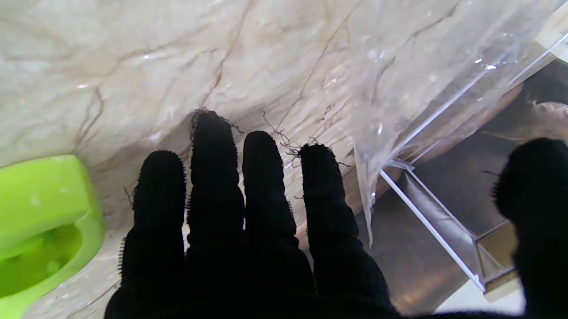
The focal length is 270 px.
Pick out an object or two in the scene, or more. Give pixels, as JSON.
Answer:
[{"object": "clip", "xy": [19, 240]}]

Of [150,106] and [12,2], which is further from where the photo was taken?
[150,106]

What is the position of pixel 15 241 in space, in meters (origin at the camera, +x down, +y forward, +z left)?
(0.028, 0.087, 0.091)

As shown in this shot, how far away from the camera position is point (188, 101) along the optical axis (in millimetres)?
122

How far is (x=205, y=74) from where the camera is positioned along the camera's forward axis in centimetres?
11.6

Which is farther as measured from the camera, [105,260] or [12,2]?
[105,260]

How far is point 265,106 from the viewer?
160mm

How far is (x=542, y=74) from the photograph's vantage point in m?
0.789

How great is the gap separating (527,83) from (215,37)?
96.8cm

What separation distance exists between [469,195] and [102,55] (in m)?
0.632

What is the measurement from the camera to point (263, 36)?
0.388 ft

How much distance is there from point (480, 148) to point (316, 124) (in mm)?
583

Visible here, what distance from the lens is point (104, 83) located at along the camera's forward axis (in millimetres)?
93

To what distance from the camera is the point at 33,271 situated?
114 millimetres

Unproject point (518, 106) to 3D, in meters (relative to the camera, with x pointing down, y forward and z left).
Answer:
(-0.134, 0.714, -0.588)

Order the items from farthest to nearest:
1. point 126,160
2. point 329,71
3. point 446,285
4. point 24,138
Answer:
point 446,285 > point 329,71 > point 126,160 > point 24,138

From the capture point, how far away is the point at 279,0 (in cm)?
10.9

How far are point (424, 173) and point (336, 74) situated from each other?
482 mm
